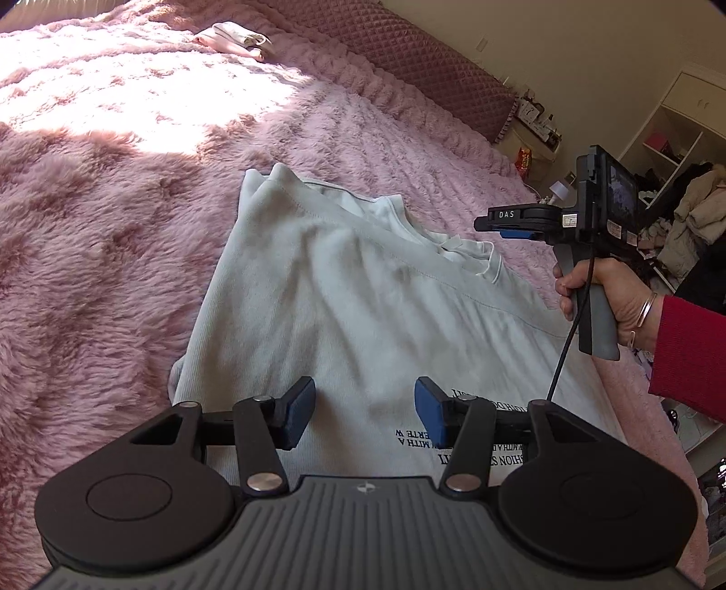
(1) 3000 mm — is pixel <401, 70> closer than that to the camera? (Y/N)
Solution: Y
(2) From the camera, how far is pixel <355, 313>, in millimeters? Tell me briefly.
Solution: Close to 226 mm.
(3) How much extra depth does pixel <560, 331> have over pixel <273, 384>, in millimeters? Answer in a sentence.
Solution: My estimate is 291 mm.
